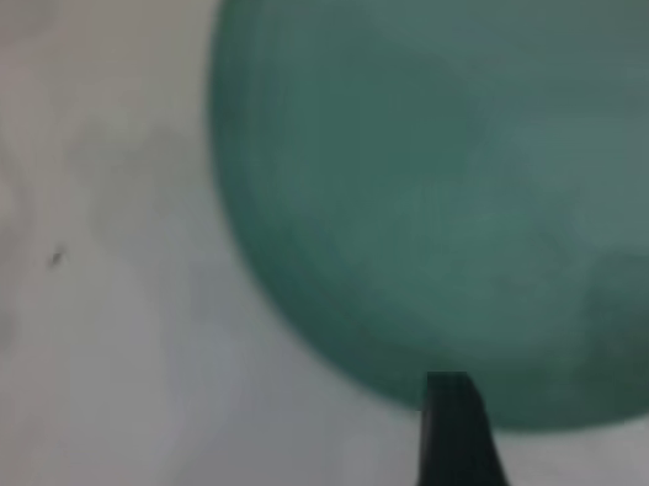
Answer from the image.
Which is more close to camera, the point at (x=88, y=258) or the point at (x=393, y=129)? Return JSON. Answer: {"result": "point at (x=393, y=129)"}
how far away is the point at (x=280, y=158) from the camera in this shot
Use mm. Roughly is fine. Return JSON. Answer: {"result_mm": 278}
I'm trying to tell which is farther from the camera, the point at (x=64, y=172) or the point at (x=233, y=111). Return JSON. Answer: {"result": "point at (x=64, y=172)"}
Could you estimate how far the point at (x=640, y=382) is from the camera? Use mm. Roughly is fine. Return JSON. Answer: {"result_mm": 231}
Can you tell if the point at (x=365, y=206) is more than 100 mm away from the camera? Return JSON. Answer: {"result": true}
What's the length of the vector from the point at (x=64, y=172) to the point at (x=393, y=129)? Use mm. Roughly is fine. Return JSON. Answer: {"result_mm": 154}
